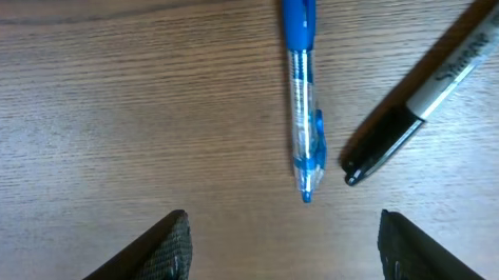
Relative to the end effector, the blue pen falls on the right.
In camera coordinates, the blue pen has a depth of 0.161 metres.
